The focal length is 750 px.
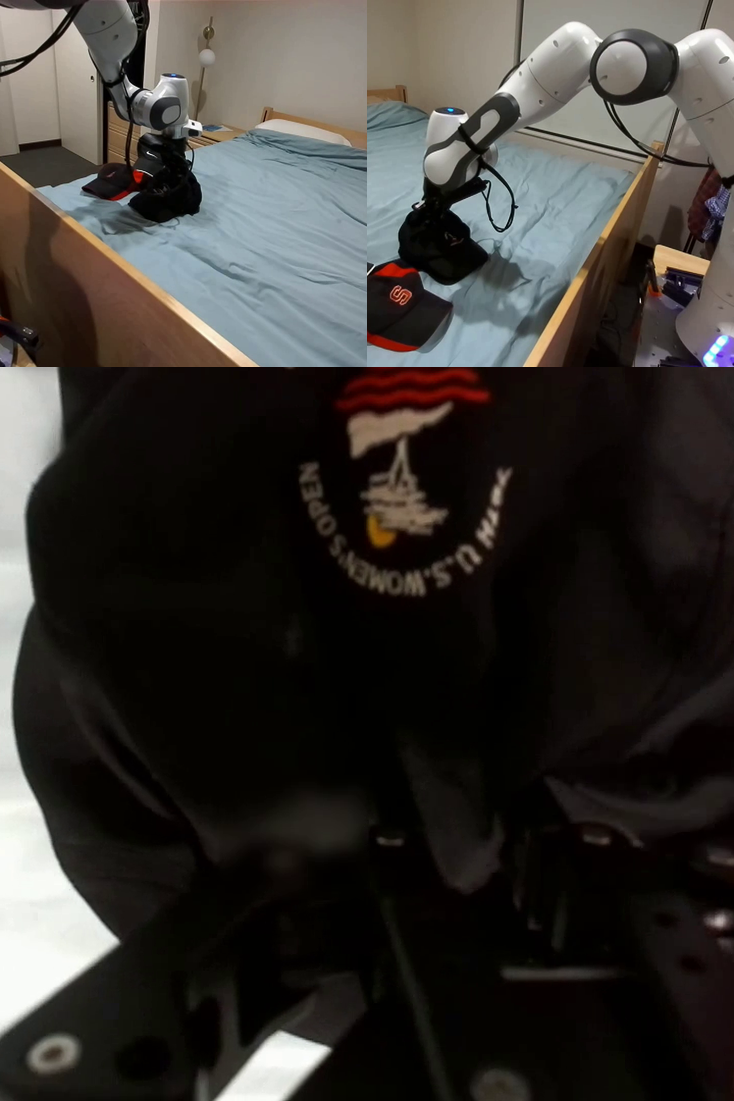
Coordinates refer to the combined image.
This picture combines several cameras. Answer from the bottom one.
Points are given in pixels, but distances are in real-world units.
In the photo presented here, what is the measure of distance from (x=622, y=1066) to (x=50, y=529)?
0.488 ft

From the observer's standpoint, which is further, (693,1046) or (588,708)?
(588,708)

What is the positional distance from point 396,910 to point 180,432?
0.121m

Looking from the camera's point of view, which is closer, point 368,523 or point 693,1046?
point 693,1046

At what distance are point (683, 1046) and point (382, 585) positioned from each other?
0.374 ft

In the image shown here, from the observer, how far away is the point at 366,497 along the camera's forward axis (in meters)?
0.168

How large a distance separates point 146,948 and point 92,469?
113 millimetres

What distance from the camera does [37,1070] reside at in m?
0.077

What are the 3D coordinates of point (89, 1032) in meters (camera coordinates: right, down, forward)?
(-0.031, 0.034, 0.083)

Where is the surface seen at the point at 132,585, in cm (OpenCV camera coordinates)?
(-5.2, -3.3, 16.2)

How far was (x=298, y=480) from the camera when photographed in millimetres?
170

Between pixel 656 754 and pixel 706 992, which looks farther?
pixel 656 754

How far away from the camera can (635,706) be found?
0.169m

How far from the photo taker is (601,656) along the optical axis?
16.9 cm

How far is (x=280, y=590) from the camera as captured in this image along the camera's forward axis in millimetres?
166

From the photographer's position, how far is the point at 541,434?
16.8 cm

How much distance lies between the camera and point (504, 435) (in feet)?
0.544
